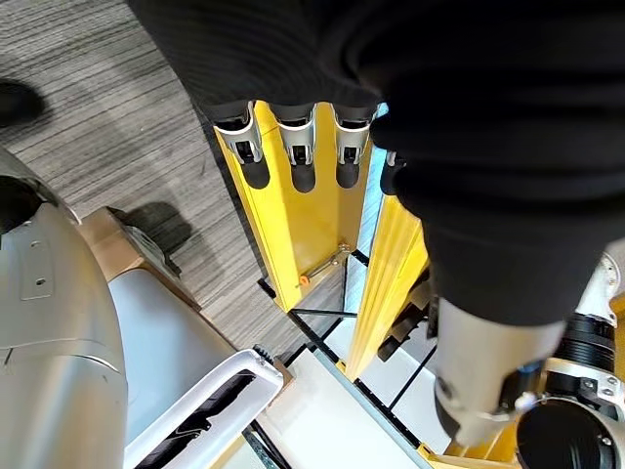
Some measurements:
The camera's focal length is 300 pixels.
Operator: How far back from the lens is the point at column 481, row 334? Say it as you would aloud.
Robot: seventy-one millimetres
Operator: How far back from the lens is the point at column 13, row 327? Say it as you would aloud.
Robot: one hundred ninety-eight millimetres
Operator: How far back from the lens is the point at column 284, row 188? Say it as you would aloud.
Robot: seven hundred forty-nine millimetres
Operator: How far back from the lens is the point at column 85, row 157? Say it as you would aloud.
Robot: six hundred four millimetres
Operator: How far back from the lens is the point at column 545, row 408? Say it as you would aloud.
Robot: two hundred thirty-one millimetres
